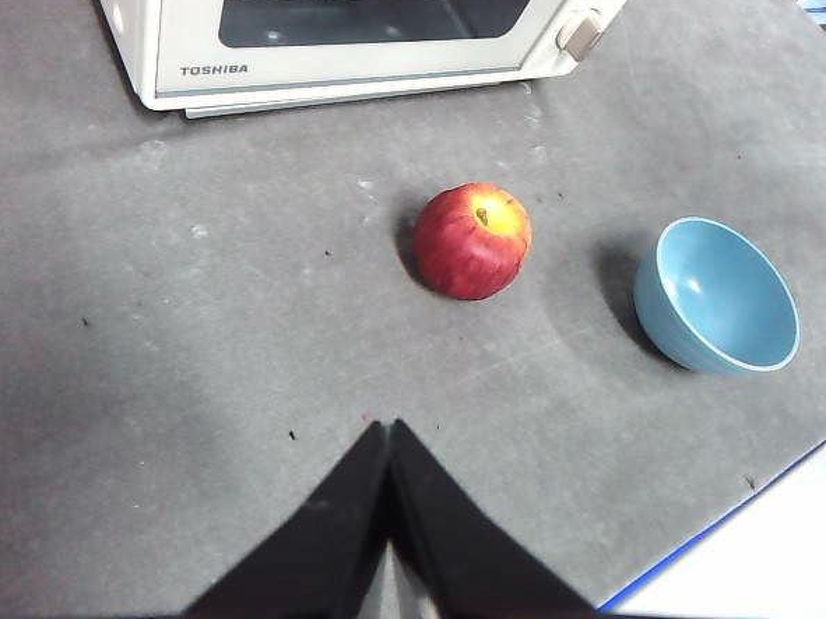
(1) how far in front of the tool tip is the cream TOSHIBA oven at (225, 31), along the approach
Solution: About 0.281 meters, forward only.
(2) Give me the in-plane correction for aiming the gripper at the cream TOSHIBA oven at (225, 31).
Solution: Just 0.093 meters left and 0.079 meters up.
(3) Tell me the along-axis distance from the gripper's tips to the apple at (473, 228).
Solution: 0.269 meters along the approach axis.
(4) Which way should I jog the tool to line it up with the apple at (473, 228), left or right?
Solution: Should be right.
